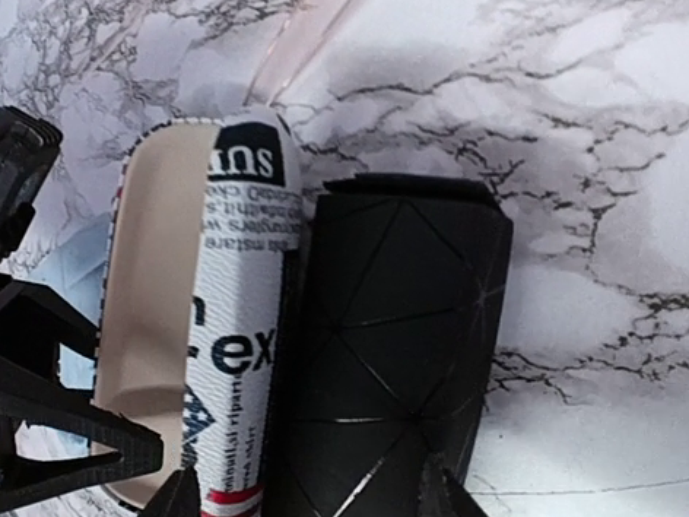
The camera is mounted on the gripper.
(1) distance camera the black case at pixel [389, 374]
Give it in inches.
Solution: It's 4.5 in away.
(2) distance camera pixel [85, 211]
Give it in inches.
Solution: It's 10.4 in away.
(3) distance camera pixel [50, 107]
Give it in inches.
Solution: It's 12.2 in away.
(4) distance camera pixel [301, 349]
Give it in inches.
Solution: It's 5.1 in away.
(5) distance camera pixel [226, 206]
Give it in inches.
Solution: It's 4.5 in away.
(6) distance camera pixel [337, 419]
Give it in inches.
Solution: It's 4.7 in away.
